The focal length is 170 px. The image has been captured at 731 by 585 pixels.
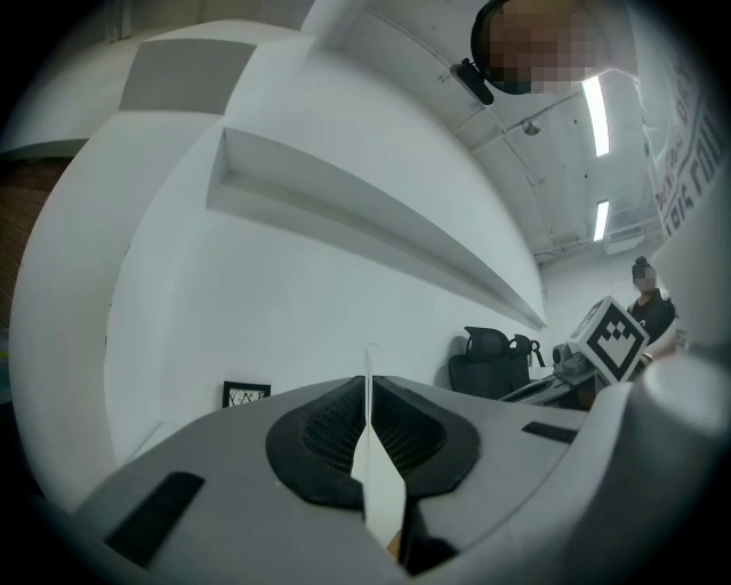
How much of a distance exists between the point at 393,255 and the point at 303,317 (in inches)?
16.79

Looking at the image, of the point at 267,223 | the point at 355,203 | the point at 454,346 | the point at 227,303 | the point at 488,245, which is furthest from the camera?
the point at 488,245

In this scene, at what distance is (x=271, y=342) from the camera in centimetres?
39.8

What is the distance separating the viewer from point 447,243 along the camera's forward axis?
69.1cm

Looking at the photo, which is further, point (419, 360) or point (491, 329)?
point (491, 329)

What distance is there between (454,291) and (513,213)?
7.937 feet

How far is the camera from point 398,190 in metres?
0.507

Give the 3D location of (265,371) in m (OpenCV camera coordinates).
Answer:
(-0.253, 0.202, 0.374)

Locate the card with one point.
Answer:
[372, 456]

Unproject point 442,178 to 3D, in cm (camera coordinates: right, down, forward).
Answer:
(38.1, -56.5, 73.6)

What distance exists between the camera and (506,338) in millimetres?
818

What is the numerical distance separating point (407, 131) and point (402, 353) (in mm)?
1036

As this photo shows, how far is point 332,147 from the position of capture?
0.394 meters

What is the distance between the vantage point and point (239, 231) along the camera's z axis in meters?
0.396

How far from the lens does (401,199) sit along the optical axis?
50.7 cm

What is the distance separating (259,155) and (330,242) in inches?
12.82

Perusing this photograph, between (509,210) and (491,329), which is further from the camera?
(509,210)

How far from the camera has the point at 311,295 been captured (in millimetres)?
482
